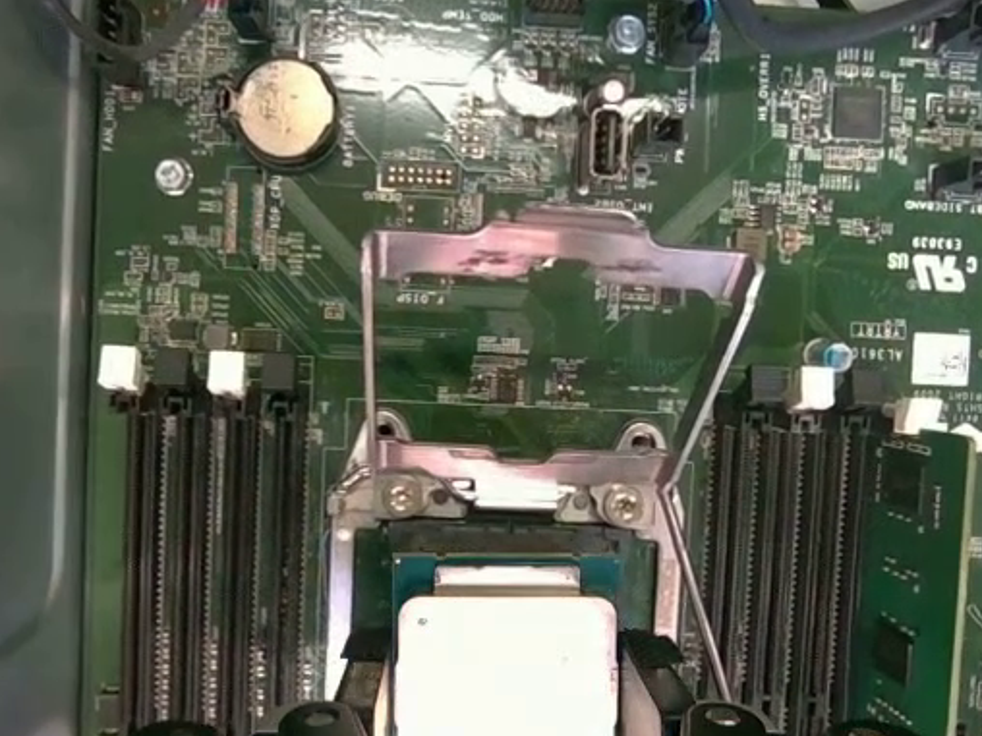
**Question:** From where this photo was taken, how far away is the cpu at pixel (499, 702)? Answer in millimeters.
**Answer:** approx. 142 mm

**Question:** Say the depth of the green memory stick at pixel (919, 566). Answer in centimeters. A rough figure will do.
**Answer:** approx. 15 cm

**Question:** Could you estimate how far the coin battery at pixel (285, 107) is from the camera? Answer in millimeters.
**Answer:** approx. 156 mm

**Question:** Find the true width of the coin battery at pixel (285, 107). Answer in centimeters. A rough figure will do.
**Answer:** approx. 2 cm

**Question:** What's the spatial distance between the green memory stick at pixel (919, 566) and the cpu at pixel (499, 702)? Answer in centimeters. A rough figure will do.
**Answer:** approx. 9 cm

